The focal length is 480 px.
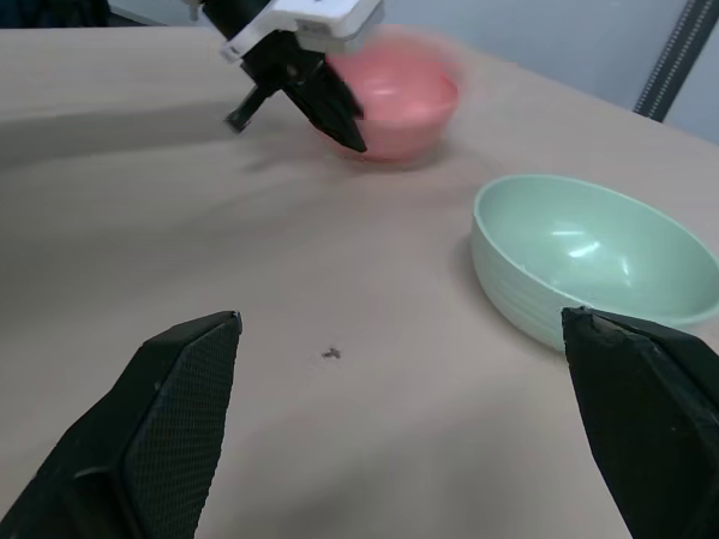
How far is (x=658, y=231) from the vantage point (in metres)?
0.28

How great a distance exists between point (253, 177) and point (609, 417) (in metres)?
0.30

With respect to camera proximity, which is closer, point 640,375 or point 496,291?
point 640,375

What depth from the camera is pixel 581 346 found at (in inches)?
3.62

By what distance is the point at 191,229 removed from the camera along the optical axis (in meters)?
0.28

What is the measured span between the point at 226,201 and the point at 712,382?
11.38 inches

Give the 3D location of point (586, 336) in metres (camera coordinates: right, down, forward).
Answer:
(0.044, 0.013, 0.090)

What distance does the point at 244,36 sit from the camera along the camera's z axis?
26.5cm

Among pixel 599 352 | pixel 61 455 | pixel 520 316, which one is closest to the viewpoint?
pixel 61 455

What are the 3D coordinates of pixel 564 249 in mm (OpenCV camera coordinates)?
(129, -13, 296)

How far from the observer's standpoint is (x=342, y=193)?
1.114 feet

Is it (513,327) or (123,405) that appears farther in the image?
(513,327)

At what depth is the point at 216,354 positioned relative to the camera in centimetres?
8.8

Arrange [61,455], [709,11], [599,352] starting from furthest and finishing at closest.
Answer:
[709,11], [599,352], [61,455]

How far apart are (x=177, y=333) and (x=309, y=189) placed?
0.26m

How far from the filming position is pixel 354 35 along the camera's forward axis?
246mm

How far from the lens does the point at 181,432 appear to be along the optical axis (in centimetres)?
7.0

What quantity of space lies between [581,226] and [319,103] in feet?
0.61

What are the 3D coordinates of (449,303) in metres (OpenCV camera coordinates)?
(0.050, 0.019, 0.262)

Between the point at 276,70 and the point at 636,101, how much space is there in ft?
2.46

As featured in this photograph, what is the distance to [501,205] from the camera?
27.8 centimetres

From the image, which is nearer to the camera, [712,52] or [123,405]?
[123,405]

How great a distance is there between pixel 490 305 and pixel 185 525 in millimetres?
220
